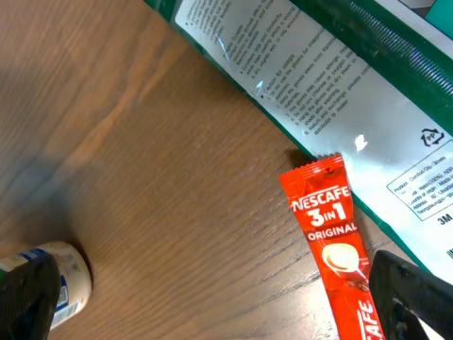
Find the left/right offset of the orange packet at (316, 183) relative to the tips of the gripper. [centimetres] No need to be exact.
About 6 centimetres right, I think.
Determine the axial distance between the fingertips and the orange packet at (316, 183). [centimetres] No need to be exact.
About 7 centimetres, forward only.
